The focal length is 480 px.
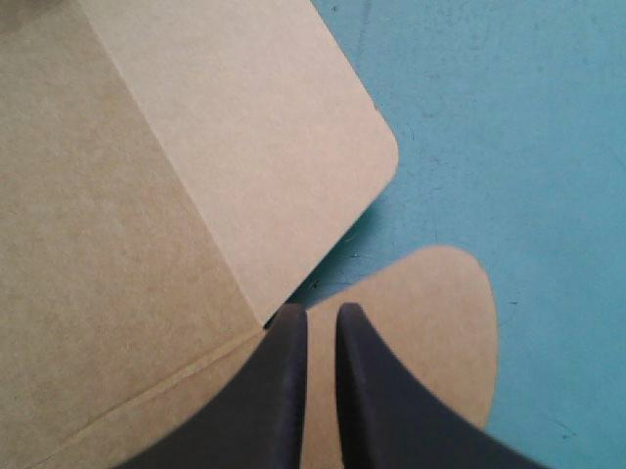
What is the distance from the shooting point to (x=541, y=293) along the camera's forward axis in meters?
0.249

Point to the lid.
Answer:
(147, 194)

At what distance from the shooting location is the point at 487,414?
0.229 m

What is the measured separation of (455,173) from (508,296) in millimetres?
72

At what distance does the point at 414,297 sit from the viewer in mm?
246

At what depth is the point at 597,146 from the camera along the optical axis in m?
0.279

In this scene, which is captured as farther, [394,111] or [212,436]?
[394,111]

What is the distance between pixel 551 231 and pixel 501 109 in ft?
0.253

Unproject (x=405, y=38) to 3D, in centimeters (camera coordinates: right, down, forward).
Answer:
(5.9, -10.9, 30.6)

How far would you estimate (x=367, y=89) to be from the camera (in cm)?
29.3

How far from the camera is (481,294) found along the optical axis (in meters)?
0.248

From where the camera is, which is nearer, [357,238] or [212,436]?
[212,436]

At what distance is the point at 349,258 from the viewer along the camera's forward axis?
0.256 meters

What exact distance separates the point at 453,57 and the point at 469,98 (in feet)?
0.100

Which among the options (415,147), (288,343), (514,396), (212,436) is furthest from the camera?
(415,147)

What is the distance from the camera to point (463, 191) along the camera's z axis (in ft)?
0.883

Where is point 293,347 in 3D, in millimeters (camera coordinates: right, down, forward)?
(-3, 27, 95)

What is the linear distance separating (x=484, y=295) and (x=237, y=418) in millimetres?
203
